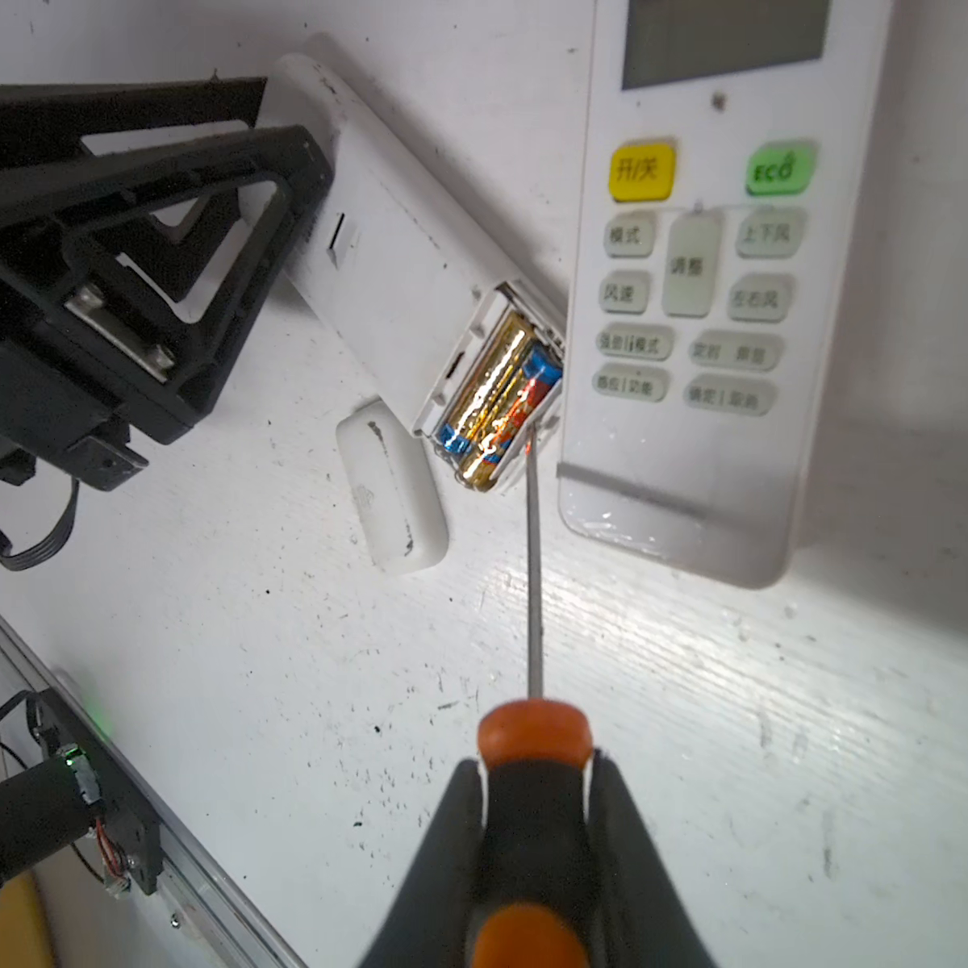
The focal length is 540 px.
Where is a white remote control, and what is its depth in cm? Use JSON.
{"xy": [736, 89], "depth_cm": 9.6}
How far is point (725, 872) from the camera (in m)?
0.143
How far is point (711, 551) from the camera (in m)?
0.113
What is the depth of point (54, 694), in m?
0.470
